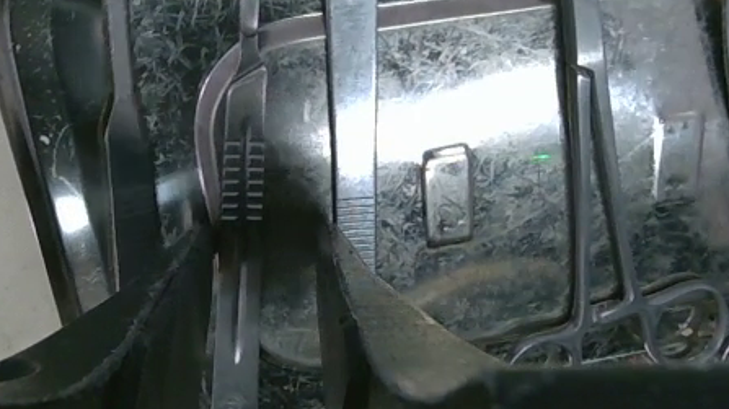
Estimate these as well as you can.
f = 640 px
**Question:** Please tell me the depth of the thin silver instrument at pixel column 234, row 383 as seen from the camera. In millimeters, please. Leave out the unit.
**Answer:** 158

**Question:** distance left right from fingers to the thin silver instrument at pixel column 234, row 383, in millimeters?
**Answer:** left: 9

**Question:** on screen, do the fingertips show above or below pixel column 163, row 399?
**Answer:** above

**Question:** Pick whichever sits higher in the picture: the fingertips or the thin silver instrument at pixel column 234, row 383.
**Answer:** the fingertips

